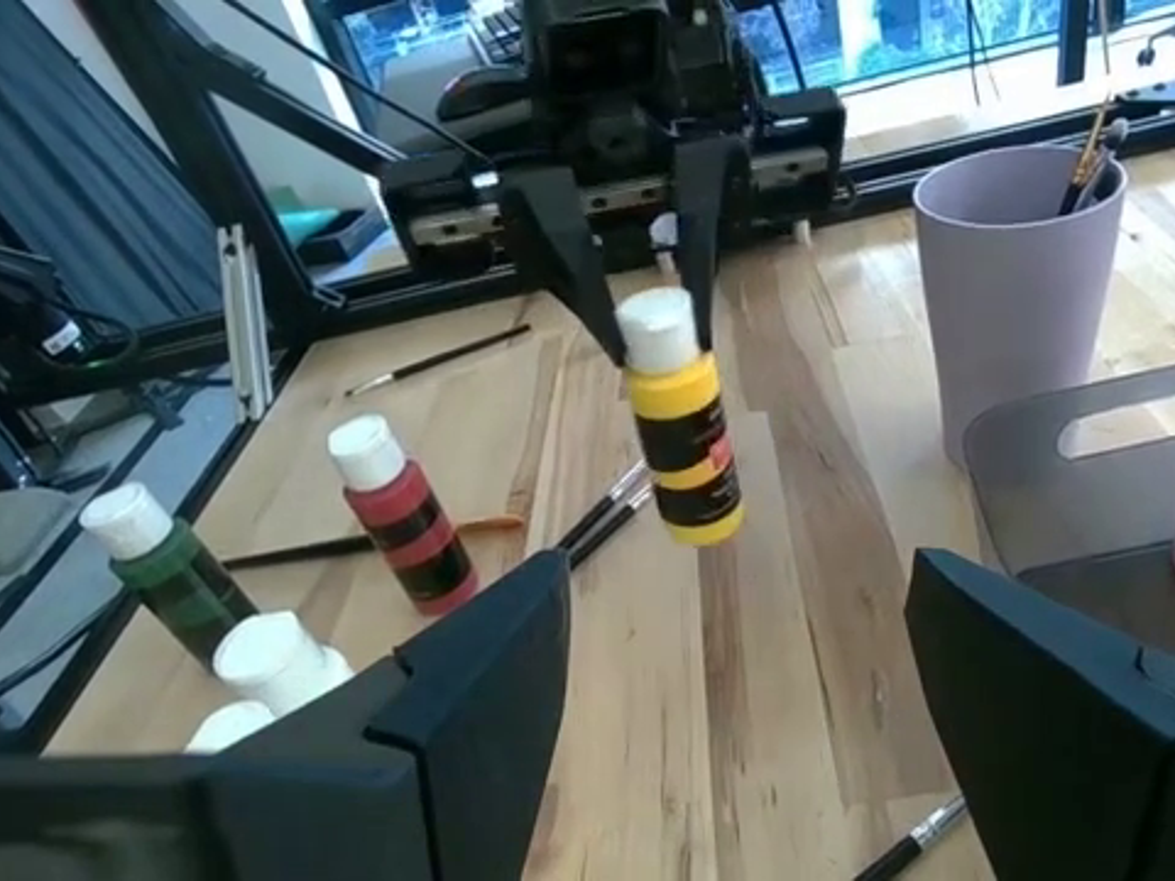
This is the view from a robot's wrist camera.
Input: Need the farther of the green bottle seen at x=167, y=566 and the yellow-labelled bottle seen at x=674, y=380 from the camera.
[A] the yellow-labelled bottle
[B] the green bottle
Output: [B] the green bottle
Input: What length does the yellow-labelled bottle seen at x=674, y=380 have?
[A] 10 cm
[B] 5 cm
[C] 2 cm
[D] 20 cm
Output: [A] 10 cm
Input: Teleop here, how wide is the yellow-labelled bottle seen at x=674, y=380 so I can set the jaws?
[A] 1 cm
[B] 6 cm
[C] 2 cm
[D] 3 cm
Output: [D] 3 cm
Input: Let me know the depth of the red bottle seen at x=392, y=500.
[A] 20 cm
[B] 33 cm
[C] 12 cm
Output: [B] 33 cm
